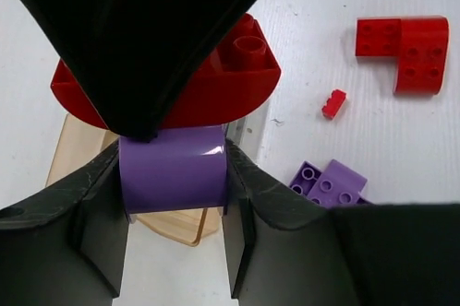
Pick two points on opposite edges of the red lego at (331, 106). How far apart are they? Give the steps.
Real span ≈ 2.6 cm
Edges: (325, 117), (341, 91)
Span in pixels = √((341 − 325)² + (117 − 91)²) = 31 px
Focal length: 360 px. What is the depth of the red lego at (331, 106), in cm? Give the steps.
Distance from the camera = focal length × real span / span in pixels = 360 × 2.6 / 31 = 30.2 cm
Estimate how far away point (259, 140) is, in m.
0.34
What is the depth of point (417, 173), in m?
0.29
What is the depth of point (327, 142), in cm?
32.0
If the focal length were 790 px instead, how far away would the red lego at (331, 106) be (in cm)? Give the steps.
Distance from the camera = focal length × real span / span in pixels = 790 × 2.6 / 31 = 66.3 cm
